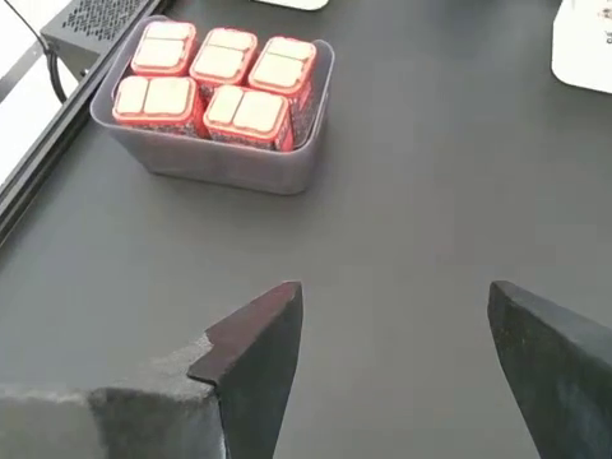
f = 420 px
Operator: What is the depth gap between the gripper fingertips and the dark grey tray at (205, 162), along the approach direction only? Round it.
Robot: 0.28 meters
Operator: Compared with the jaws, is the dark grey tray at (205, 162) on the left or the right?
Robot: left
